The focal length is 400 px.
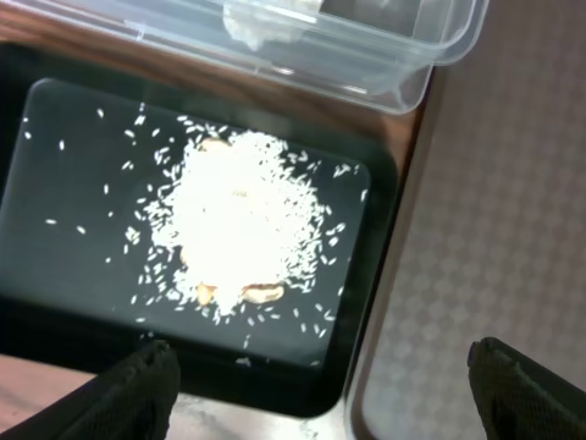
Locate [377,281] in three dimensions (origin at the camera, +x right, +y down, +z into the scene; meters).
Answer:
(0.062, 0.045, 0.286)

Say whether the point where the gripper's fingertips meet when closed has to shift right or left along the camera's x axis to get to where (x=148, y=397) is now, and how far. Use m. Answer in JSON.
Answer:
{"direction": "left", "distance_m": 0.037}

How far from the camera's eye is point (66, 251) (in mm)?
291

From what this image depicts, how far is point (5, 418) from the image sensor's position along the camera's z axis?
298 mm

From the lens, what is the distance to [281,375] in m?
0.295

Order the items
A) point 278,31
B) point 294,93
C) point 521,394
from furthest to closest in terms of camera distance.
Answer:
point 294,93
point 278,31
point 521,394

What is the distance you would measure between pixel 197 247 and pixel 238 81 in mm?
122

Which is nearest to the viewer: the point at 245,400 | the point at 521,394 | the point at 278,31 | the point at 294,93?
the point at 521,394

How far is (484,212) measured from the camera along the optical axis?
288 mm

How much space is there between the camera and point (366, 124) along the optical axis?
0.288 metres

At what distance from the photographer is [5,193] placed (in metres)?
0.289

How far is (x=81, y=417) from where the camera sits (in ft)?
0.210

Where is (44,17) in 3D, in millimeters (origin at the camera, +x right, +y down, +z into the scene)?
(-172, -140, 285)

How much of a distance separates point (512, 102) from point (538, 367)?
26.8cm

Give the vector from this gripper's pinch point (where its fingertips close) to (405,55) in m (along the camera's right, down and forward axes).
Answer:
(0.051, -0.116, 0.099)

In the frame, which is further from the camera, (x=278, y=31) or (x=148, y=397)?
(x=278, y=31)

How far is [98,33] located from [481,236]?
312 mm

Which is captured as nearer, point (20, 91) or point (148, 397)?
point (148, 397)

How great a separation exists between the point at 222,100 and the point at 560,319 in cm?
30.2

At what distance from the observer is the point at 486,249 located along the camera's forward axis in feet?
0.948

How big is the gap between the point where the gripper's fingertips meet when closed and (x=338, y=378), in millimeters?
200

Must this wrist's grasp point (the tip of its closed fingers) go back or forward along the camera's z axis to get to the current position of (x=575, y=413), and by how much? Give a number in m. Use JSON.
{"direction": "back", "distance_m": 0.038}

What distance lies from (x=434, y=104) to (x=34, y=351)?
1.045ft

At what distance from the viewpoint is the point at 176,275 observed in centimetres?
29.1

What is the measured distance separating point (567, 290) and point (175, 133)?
0.317 meters

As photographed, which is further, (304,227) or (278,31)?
(304,227)

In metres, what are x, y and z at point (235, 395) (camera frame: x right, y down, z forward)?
(-0.039, 0.119, 0.270)
